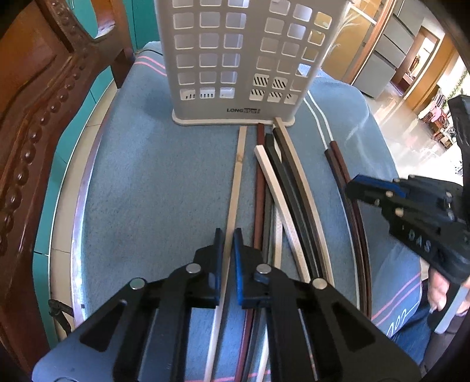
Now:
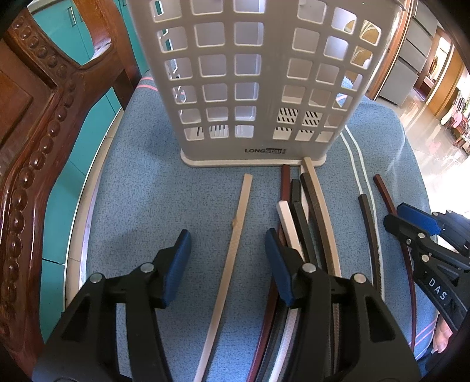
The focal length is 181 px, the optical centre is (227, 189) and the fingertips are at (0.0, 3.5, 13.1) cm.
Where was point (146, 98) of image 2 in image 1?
[142, 72]
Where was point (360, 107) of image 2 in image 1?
[327, 85]
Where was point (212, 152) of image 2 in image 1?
[200, 111]
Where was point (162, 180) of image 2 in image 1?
[156, 136]
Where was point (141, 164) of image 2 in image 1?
[139, 122]
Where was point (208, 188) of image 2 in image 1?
[195, 142]
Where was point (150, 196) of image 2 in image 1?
[145, 150]
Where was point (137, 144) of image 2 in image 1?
[136, 106]
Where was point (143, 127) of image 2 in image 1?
[140, 94]
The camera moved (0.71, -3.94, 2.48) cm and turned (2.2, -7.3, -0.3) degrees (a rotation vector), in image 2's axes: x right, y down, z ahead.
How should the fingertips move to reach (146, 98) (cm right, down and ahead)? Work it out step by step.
In image 1: (142, 72)
Lens distortion: too large to triangulate
Depth ≈ 16.8 cm
Right of the camera ≈ -9.1 cm
Down from the camera ≈ -10.2 cm
From the fingertips = (right, down, depth) − fingertips = (-9.1, -10.2, 16.8) − (0.0, 3.5, 13.1) = (-9.1, -13.7, 3.7) cm
Between the fingers? no
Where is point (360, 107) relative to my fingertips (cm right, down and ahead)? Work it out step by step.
In image 1: (327, 85)
Lens distortion: too large to triangulate
Depth ≈ 16.2 cm
Right of the camera ≈ 16.7 cm
Down from the camera ≈ -10.3 cm
From the fingertips = (right, down, depth) − fingertips = (16.7, -10.3, 16.2) − (0.0, 3.5, 13.1) = (16.7, -13.8, 3.1) cm
Between the fingers? no
